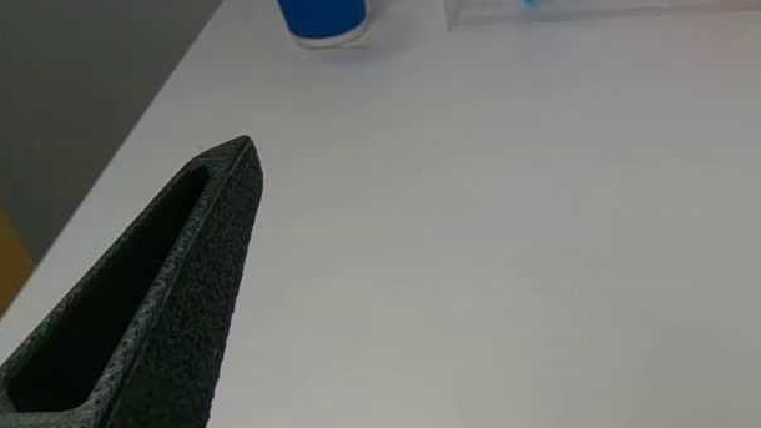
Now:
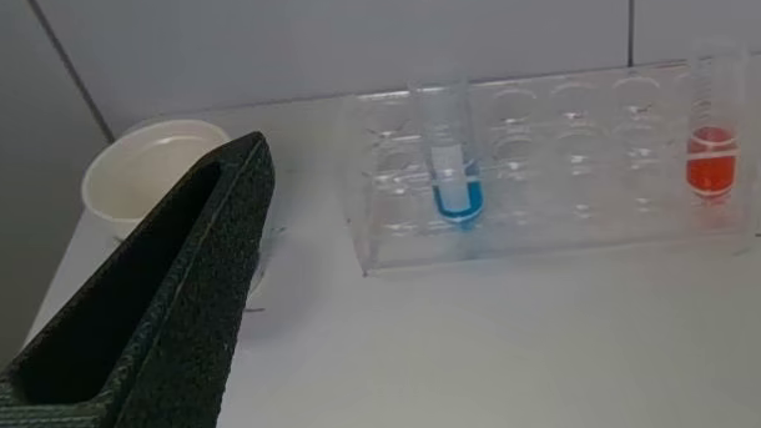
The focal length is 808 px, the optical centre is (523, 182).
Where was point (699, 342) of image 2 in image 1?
[718, 62]
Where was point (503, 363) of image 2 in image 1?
[557, 71]
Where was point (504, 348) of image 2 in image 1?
[558, 64]
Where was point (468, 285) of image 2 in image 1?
[531, 32]
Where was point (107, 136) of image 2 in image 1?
out of view
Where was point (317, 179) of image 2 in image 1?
out of view
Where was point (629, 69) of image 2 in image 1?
out of view
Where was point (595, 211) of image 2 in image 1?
out of view
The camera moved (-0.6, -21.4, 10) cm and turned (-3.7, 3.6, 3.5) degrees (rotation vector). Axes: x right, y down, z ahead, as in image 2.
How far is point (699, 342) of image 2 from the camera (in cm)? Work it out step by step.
Same point in image 1: (718, 62)
Lens distortion: small
Without the rotation = (718, 62) rotated by (3.7, -3.6, -3.5) degrees = (658, 0)
Shift in y = 0 - 342 = -342 px
Pixels from centre = 0 - 182 = -182 px
Depth = (focal length × move down - pixels from centre × move ahead) / shift = (808 × (-21.4) - (-182) × 10) / (-342) = (-17291.2 - (-1820)) / (-342) = -15471.2 / (-342) = 45.2 cm
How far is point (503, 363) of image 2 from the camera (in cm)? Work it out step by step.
Same point in image 1: (557, 71)
Lens distortion: small
Without the rotation = (557, 71) rotated by (3.7, -3.6, -3.5) degrees = (498, 17)
Shift in y = 17 - 363 = -346 px
Pixels from centre = 17 - 182 = -165 px
Depth = (focal length × move down - pixels from centre × move ahead) / shift = (808 × (-21.4) - (-165) × 10) / (-346) = (-17291.2 - (-1650)) / (-346) = -15641.2 / (-346) = 45.2 cm
